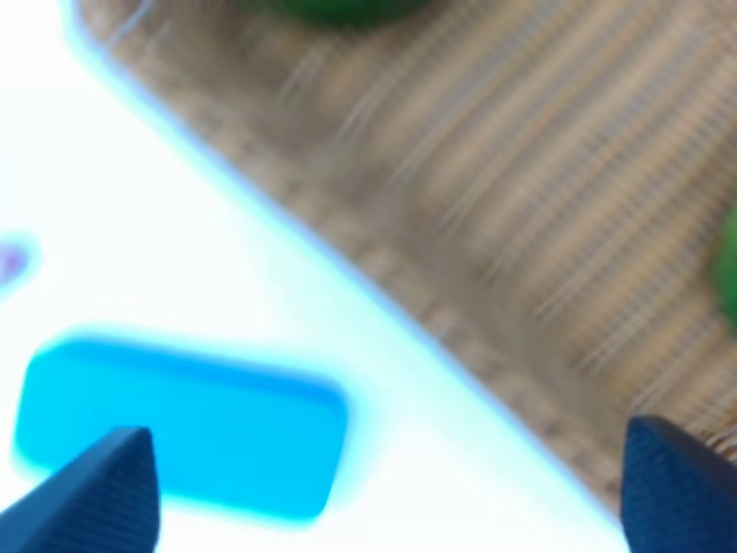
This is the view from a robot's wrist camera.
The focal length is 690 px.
Prompt: Camera distance of point (489, 477) (cm)? Leave out the unit.
Response: 29.3

Prompt: Taking depth into account, what's the distance between point (152, 318) and point (483, 158) (cm)? Leave out the unit.
Response: 13.9

Prompt: Please report the distance between the lens and point (483, 158). In cm, please. Leave out the unit.
Response: 26.5

